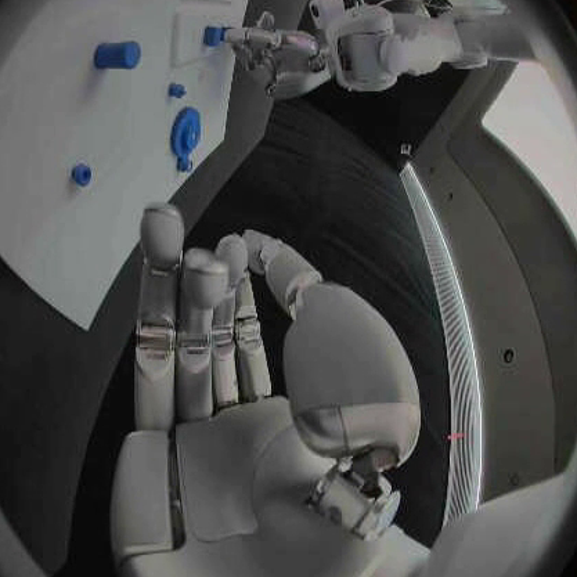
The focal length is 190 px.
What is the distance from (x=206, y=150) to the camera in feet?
1.00

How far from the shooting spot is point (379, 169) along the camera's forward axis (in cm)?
236.3

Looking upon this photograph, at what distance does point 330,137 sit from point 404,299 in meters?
1.90

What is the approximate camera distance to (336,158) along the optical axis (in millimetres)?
1885

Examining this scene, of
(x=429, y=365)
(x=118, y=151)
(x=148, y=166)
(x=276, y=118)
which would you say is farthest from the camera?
(x=276, y=118)

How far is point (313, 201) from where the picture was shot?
133.4 centimetres

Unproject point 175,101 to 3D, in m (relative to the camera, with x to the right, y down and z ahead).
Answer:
(-0.136, -0.190, 0.159)

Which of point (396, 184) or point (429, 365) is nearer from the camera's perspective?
point (429, 365)

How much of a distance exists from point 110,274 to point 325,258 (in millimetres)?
1065

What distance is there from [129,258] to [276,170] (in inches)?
51.84

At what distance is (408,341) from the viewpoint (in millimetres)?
1108

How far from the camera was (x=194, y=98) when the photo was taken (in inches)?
7.55

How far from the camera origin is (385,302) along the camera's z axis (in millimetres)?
1168

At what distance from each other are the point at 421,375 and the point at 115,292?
149.1cm

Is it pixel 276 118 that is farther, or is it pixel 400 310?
pixel 276 118

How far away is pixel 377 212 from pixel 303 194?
2.737 ft

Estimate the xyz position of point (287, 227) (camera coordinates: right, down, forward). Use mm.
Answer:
(-6, -298, 1115)

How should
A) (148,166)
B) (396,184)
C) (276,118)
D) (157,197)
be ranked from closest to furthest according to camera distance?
(148,166), (157,197), (276,118), (396,184)

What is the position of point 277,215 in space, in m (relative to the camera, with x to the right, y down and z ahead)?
(-0.065, -0.366, 1.122)

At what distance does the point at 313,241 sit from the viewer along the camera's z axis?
1144 mm

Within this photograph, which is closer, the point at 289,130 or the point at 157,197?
the point at 157,197

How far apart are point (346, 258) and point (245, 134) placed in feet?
2.90

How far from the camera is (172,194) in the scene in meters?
0.25
